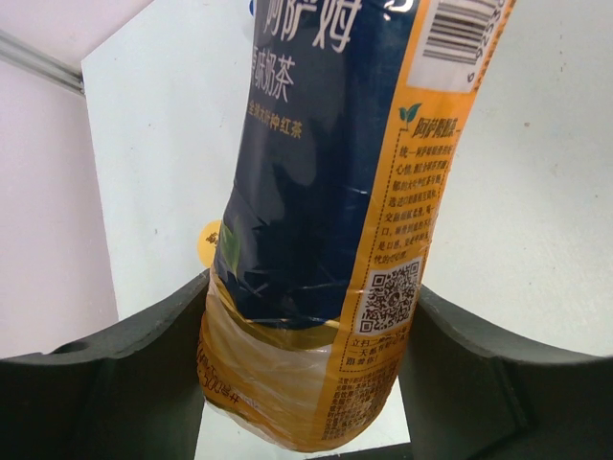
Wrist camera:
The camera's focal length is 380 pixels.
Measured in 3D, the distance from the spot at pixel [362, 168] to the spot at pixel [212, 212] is 45cm.
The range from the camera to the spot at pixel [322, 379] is 10cm.
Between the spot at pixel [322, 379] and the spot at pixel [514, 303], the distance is 30cm.
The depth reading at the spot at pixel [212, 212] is 50cm.
